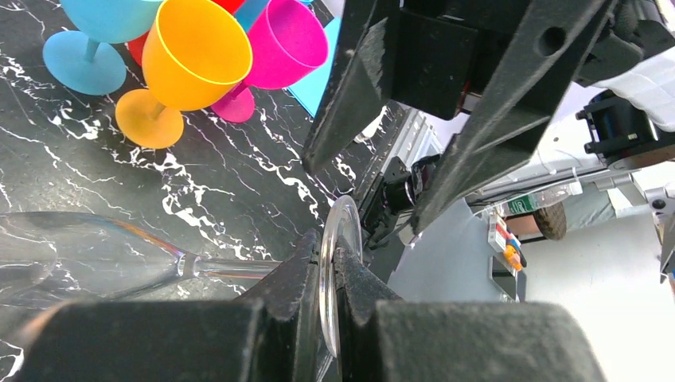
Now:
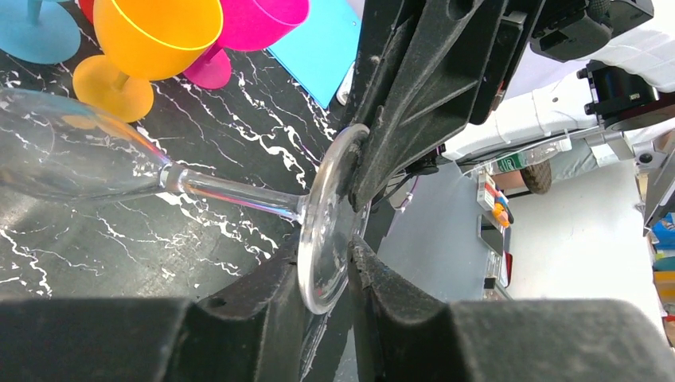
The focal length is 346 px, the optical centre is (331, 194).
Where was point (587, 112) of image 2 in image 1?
[588, 151]
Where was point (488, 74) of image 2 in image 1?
moved
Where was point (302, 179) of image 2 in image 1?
[315, 210]
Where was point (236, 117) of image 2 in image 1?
[256, 148]
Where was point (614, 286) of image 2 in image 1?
[641, 342]
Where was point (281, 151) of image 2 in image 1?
[296, 182]
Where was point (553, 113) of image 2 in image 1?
[555, 152]
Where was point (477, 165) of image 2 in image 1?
[487, 205]
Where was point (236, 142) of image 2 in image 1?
[255, 172]
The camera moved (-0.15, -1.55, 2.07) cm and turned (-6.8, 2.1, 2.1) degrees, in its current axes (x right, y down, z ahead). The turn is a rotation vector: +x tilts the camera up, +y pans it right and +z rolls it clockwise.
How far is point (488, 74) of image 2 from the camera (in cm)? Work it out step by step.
Match in image 1: it moved, so can't triangulate
Depth ≈ 15.0 cm
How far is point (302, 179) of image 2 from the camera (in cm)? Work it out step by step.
Match in image 1: (315, 210)
Lens distortion: small
Corrected for the turn = (315, 210) rotated by (6.8, -2.1, -2.1) degrees = (302, 170)
Disparity in y = 170 − 179 = -9 px, too small to triangulate
Depth ≈ 52.1 cm
